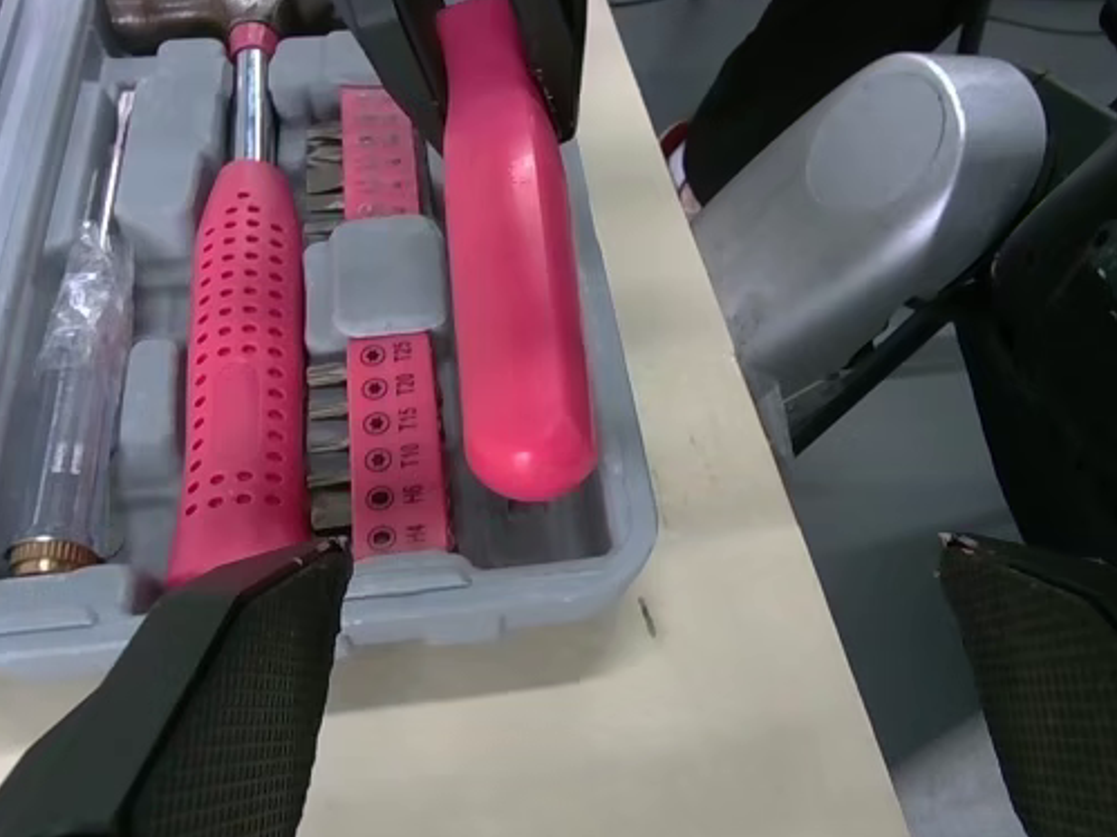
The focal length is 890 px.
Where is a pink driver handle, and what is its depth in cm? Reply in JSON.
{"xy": [527, 415], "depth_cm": 12.9}
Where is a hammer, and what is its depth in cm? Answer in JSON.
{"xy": [245, 509], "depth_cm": 14.9}
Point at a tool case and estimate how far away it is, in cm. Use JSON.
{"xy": [10, 139], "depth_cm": 19.5}
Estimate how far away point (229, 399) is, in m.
0.161
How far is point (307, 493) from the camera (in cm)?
15.8
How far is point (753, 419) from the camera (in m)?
0.186
